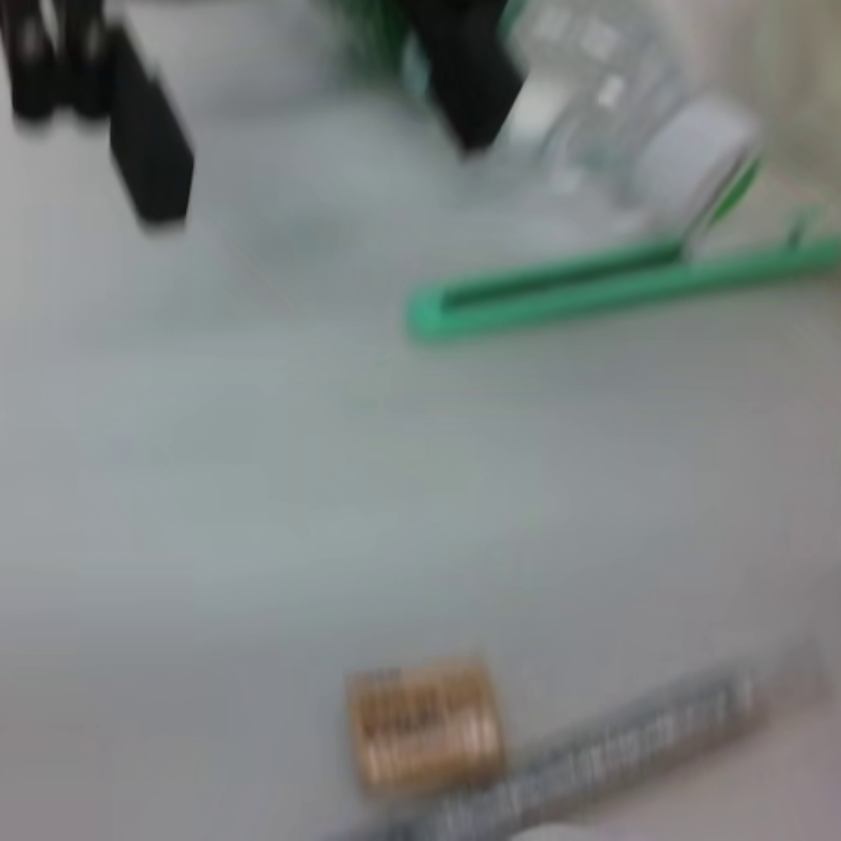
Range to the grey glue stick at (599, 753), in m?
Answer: 0.237
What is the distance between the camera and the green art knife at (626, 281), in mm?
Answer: 298
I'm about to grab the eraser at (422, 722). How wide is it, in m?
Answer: 0.032
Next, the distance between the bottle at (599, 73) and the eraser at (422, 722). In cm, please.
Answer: 17.8
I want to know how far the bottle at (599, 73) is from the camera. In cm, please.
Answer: 29.9
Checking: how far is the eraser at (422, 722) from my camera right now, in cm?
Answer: 23.6
